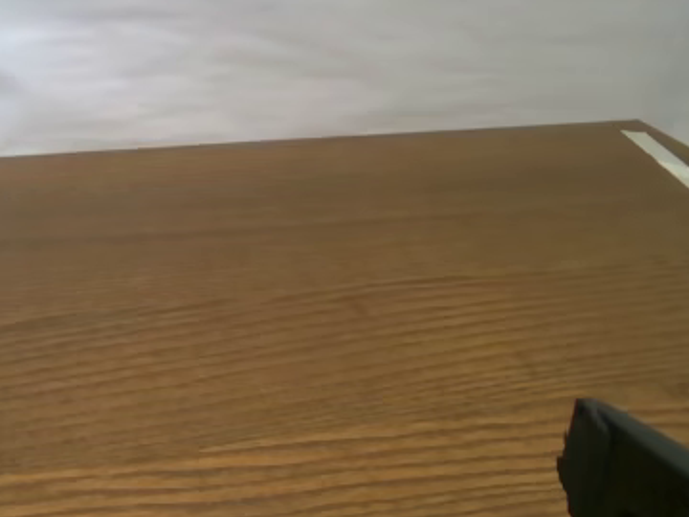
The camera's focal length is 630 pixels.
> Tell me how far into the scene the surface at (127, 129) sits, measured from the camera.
0.586 m
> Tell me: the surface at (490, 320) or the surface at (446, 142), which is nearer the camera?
the surface at (490, 320)
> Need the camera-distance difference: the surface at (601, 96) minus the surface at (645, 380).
0.346 m
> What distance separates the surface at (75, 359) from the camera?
0.348 m
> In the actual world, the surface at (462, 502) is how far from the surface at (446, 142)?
0.442 m
